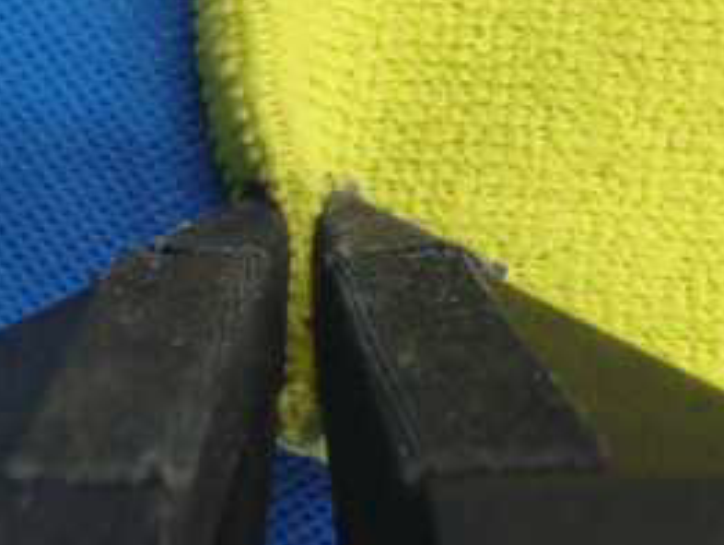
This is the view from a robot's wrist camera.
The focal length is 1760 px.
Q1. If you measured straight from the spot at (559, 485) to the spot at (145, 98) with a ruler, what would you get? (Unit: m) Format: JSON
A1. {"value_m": 0.086}

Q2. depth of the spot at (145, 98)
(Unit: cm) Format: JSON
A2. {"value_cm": 15.9}

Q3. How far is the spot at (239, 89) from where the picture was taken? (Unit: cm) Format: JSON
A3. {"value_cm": 16.3}

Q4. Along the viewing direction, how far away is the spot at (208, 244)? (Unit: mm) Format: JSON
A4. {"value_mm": 131}

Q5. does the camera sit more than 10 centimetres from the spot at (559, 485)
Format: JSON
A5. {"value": false}

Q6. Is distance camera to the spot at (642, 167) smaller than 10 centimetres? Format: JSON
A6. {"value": false}

